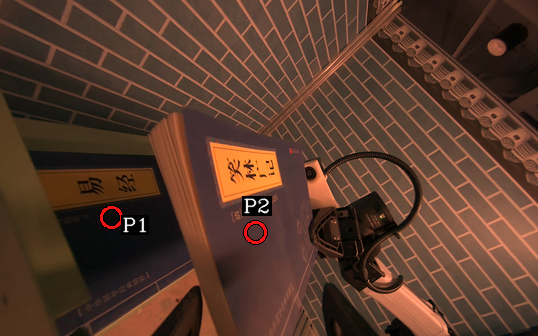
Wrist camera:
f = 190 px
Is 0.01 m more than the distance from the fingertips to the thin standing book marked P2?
no
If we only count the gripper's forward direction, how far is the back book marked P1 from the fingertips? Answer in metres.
0.07
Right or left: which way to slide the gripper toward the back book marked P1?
left
